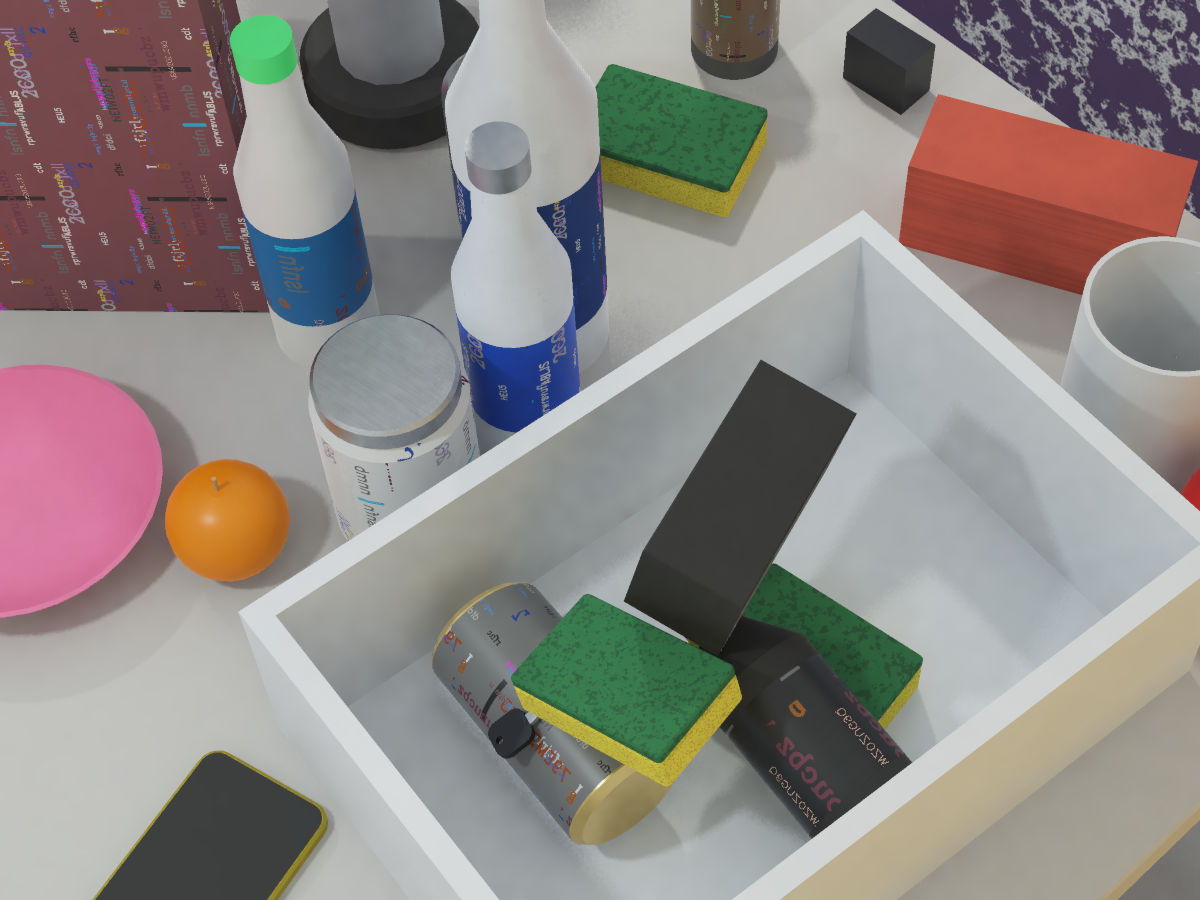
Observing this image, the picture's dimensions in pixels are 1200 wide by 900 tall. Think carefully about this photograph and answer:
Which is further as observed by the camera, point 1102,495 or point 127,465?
point 127,465

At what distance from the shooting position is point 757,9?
1269 mm

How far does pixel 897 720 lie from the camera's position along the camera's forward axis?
106.4cm

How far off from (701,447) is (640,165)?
20.0 centimetres

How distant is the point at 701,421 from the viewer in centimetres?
111.5

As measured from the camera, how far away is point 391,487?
1058 millimetres

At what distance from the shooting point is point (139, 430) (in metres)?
1.15

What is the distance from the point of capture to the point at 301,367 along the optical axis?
3.949 ft

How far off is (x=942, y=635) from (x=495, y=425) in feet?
0.84

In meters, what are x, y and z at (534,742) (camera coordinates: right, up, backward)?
(-0.031, -0.138, -1.002)

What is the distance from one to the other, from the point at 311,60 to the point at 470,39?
0.10 m

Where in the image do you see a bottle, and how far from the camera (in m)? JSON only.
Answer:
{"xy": [511, 293], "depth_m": 1.034}

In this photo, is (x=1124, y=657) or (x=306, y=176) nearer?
(x=1124, y=657)

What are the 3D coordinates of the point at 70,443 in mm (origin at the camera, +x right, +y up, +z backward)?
(-291, 4, -1171)

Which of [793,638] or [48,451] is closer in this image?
[793,638]

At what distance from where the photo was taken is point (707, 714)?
0.95 meters

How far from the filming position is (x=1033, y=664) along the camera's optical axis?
1079 millimetres

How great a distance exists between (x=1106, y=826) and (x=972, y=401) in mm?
221
